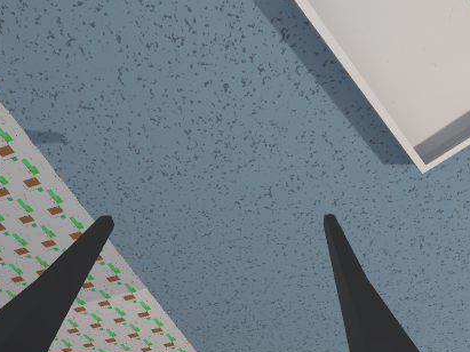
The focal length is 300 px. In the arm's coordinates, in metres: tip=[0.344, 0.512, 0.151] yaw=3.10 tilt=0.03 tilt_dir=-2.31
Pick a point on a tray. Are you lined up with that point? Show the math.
Tray: at (428, 39)
Going straight down, the gripper lands at: (231, 142)
Offset right in the image ≈ 0.099 m
Offset up in the image ≈ 0.053 m
Image right, in the arm's axes = (cos(yaw), sin(yaw)) = (cos(3.10), sin(3.10)) = (-0.999, 0.042)
Image up, in the arm's axes = (-sin(yaw), cos(yaw)) = (-0.042, -0.999)
Move = offset right × image right + offset up × image up = 0.099 × (-0.999, 0.042) + 0.053 × (-0.042, -0.999) = (-0.101, -0.049) m
New position = tip + move = (0.344, 0.512) + (-0.101, -0.049) = (0.243, 0.463) m
Distance to move = √((-0.101)² + (-0.049)²) = 0.112 m
Lined up (within 0.02 m)? 0.112 ≥ 0.02, so no
